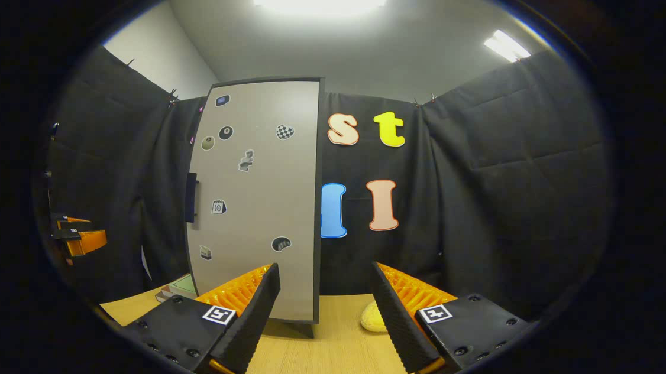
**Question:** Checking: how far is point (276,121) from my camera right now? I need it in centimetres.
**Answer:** Around 41 cm

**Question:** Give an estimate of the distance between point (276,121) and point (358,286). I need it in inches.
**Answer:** Around 38 in

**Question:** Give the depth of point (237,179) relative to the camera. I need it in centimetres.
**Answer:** Around 40 cm

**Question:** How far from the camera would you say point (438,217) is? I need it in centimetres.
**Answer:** Around 92 cm

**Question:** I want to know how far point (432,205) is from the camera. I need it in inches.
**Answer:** Around 37 in

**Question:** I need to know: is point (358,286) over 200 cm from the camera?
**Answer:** No

